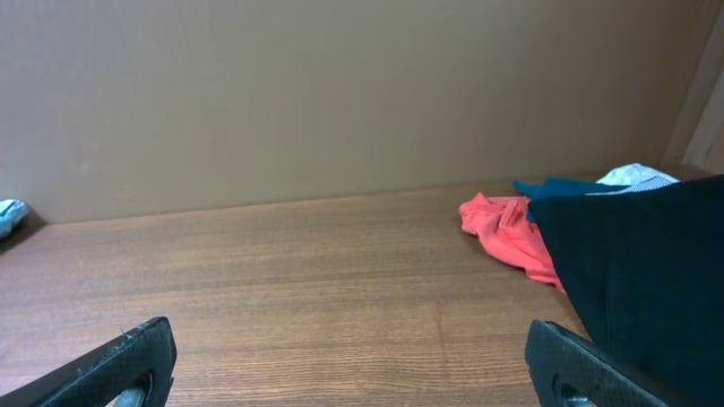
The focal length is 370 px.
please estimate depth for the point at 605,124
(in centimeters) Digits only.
58.1

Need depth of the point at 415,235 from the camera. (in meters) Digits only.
0.498

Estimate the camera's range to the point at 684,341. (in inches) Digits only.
11.4

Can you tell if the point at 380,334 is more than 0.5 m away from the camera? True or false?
False.

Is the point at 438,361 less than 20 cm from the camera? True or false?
False.

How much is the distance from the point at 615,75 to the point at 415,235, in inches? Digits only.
15.4

